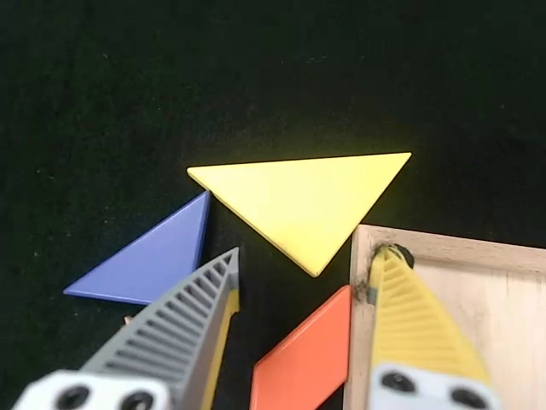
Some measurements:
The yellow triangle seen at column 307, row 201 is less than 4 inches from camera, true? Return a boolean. False
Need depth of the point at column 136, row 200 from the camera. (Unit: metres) It's roughly 0.159 metres from the lens.
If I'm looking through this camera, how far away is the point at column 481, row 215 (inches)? The depth is 6.5 inches.
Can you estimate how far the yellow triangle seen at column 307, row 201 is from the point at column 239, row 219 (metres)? They're about 0.029 metres apart.
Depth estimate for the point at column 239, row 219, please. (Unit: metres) 0.159 metres or so.
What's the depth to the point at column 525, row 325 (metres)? 0.154 metres.
